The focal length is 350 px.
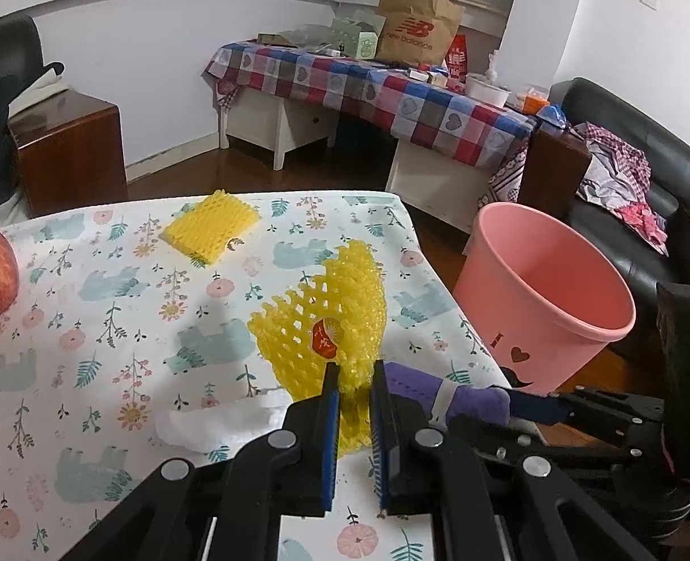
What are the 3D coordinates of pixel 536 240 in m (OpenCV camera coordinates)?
(0.265, -0.057, 0.429)

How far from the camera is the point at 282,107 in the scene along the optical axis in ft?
4.182

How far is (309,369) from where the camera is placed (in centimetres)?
12.0

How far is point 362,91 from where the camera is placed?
3.456 ft

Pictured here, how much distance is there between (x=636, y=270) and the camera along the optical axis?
78.2 centimetres

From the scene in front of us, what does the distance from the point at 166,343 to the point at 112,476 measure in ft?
0.341

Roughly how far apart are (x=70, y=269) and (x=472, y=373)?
359 mm

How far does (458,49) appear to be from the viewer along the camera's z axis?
4.403ft

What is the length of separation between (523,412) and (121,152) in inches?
24.14

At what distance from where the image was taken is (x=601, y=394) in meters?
0.176

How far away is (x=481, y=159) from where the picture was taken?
0.977 metres

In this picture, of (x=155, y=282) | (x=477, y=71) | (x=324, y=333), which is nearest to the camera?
(x=324, y=333)

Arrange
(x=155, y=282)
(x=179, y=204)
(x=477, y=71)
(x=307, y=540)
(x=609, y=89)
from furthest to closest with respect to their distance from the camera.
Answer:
(x=477, y=71)
(x=609, y=89)
(x=179, y=204)
(x=155, y=282)
(x=307, y=540)

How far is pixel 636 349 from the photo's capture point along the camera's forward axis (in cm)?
88.3

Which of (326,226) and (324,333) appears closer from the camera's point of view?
(324,333)

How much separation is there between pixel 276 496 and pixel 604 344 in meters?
0.342

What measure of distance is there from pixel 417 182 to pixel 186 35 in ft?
3.658

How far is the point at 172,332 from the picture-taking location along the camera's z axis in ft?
0.757

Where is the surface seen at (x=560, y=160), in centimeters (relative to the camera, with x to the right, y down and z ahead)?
(60.0, -33.8, 79.7)

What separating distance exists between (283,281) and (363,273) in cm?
15.8

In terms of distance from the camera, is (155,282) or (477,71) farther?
(477,71)

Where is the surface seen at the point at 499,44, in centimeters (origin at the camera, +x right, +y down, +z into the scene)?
(73.8, -114.6, 127.8)

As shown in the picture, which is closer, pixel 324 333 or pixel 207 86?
pixel 324 333
